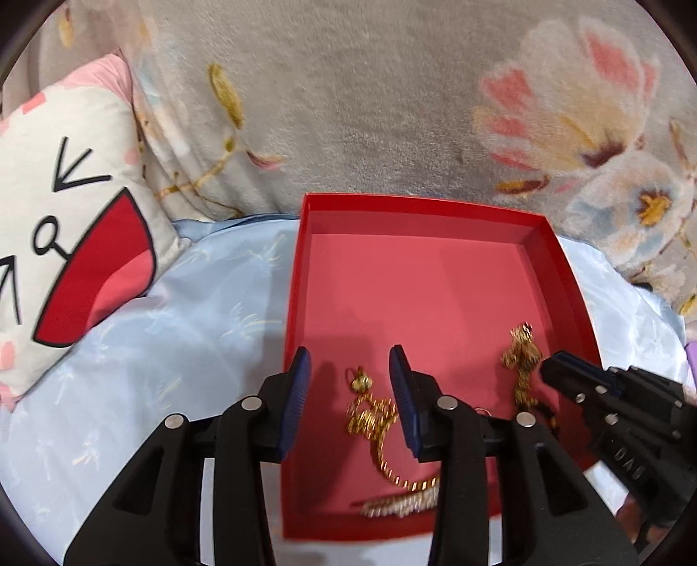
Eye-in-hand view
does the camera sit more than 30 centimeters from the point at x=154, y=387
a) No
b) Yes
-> a)
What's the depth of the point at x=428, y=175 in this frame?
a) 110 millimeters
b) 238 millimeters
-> b)
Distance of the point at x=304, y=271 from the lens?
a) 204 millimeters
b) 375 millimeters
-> a)
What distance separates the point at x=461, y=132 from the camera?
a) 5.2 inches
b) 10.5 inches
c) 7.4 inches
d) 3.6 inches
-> c)
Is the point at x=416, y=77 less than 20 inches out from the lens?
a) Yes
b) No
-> a)
